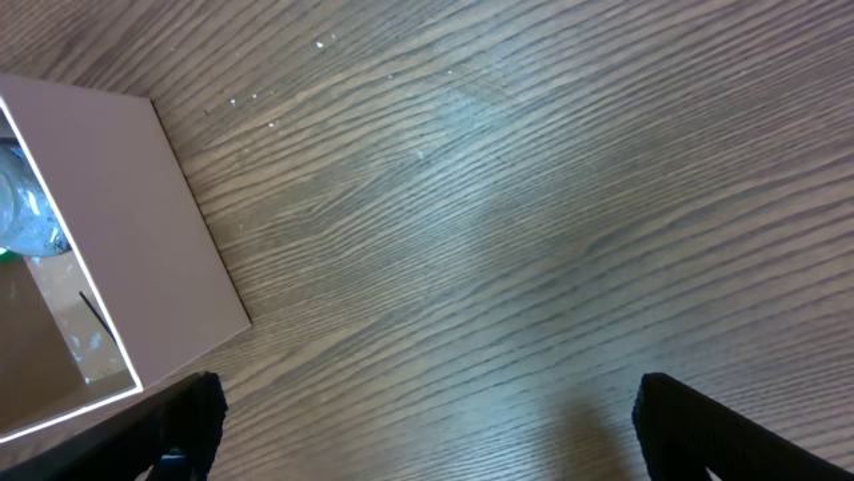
Operator: How far forward must the end effector still travel before its fingertips come level with the bottle at pixel [34, 238]? Answer in inches.
Robot: Approximately 5.4 in.
Operator: Operator question: is the bottle at pixel [34, 238] on the right of the gripper? (Y/N)
Robot: N
